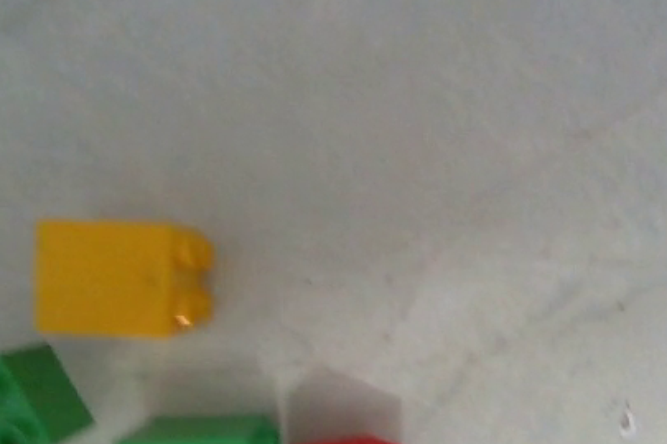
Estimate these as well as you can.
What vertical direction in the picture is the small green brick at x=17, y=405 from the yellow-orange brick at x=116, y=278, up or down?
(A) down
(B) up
(A) down

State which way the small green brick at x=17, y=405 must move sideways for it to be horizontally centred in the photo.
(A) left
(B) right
(B) right

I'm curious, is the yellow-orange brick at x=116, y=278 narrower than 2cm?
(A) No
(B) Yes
(A) No

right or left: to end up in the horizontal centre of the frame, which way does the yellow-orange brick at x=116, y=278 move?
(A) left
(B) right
(B) right

